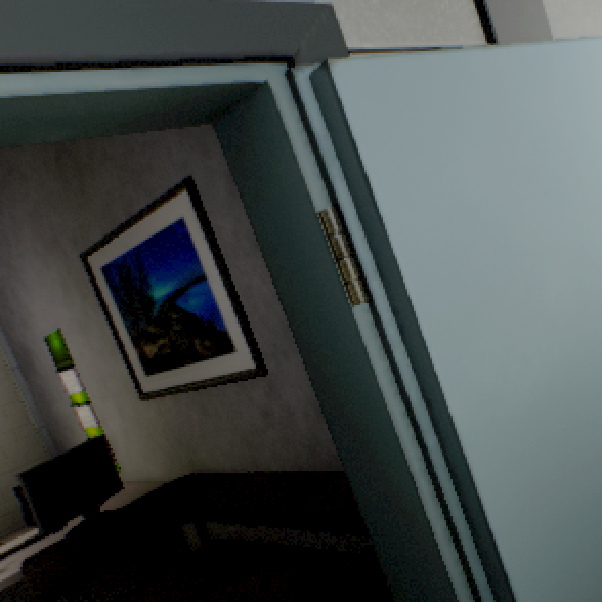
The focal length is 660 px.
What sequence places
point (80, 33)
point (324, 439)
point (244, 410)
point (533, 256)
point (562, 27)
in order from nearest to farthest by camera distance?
point (80, 33)
point (533, 256)
point (562, 27)
point (324, 439)
point (244, 410)

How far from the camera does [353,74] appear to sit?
1197mm

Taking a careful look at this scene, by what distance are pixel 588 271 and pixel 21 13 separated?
1204 mm

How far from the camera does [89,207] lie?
12.2ft

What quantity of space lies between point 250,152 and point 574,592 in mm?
1118

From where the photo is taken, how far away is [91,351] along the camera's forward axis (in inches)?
170

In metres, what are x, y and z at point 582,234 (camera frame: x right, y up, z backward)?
(0.67, 0.15, -1.49)

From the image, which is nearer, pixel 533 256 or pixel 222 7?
pixel 222 7

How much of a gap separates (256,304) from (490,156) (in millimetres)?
1613

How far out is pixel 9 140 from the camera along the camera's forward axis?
110cm

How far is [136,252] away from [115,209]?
0.79 feet

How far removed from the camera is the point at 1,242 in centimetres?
486

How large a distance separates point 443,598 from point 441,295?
24.3 inches

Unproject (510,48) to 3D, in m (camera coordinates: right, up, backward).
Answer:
(0.48, 0.56, -1.46)

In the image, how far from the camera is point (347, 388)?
51.0 inches

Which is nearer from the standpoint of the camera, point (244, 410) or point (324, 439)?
point (324, 439)

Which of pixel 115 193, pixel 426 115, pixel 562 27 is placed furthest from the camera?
pixel 115 193

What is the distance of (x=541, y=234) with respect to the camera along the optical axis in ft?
4.62

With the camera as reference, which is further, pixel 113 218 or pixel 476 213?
pixel 113 218

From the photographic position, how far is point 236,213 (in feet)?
9.03

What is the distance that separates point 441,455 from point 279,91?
0.74 m

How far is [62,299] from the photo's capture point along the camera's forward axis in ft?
14.4

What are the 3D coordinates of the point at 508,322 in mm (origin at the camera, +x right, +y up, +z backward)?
(435, -47, -1305)
